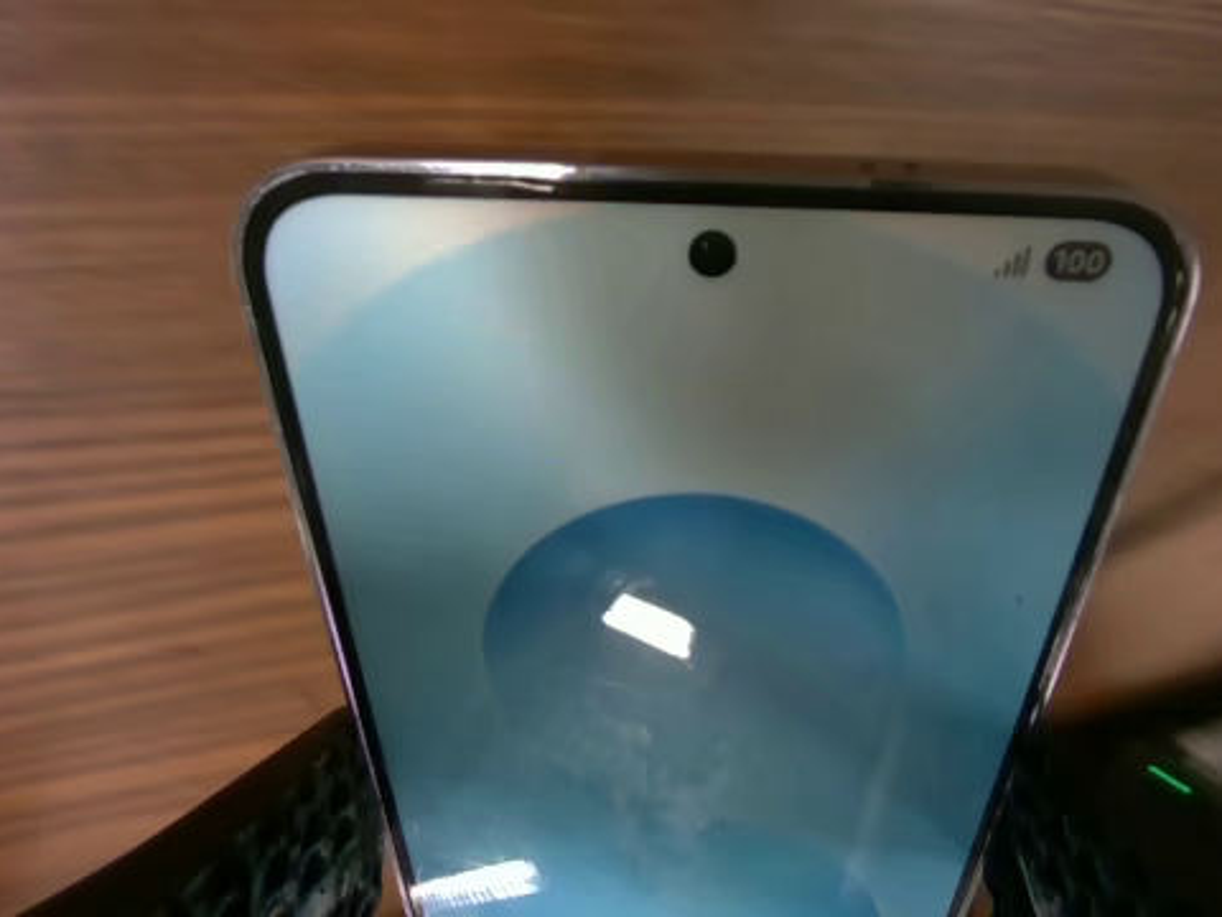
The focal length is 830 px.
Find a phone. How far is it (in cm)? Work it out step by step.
Pixel: (714, 419)
Edges: (303, 534), (1097, 549)
Span in the image = √((1097 − 303)² + (549 − 534)²) = 794 px
True span ≈ 7.3 cm
Depth = focal length × true span / span in the image = 830 × 7.3 / 794 = 7.6 cm
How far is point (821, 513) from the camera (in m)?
0.074
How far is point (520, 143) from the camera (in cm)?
11.1
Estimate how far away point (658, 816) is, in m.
0.092
